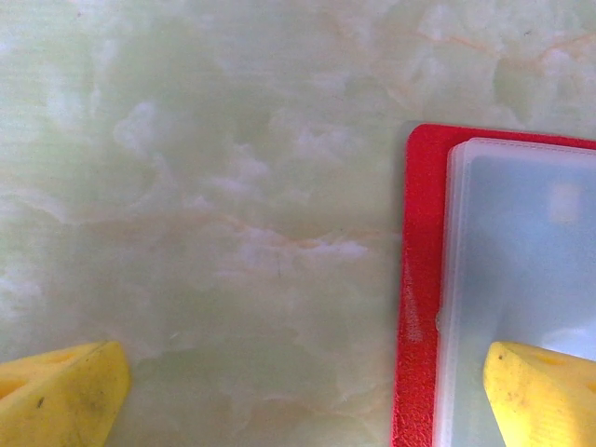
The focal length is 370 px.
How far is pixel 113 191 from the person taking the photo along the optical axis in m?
0.097

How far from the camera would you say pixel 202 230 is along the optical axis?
0.099 m

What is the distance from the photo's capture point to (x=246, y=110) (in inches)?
4.04

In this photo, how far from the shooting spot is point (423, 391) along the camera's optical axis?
0.099 metres

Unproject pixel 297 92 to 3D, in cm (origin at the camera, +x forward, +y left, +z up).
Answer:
(10.4, 0.0, 3.7)

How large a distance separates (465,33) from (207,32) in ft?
0.254

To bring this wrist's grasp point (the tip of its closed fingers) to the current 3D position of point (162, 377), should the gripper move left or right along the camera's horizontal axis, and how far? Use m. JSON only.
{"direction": "left", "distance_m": 0.036}

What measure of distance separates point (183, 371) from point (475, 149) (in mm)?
101

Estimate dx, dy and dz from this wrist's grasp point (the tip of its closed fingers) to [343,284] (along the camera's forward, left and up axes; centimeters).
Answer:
(0.6, -1.1, 1.3)

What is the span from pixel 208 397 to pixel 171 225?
0.046 meters

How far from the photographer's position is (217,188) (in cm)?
10.0

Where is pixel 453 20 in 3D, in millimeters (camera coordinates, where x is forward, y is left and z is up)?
(111, -48, 62)

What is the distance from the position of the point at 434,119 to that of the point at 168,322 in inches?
3.71

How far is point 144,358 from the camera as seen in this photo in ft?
0.310

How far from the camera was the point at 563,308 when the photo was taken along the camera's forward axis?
102mm

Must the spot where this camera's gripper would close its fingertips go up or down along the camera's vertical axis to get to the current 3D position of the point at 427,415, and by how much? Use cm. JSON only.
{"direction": "down", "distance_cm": 2.3}

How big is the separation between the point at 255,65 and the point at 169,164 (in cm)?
3.7

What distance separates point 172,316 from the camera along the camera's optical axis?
96mm

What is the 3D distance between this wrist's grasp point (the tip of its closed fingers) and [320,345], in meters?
0.007

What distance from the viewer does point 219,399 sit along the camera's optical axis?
0.096 metres

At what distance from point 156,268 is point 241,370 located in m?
0.035

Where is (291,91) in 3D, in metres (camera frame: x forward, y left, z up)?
(0.104, 0.002, 0.038)
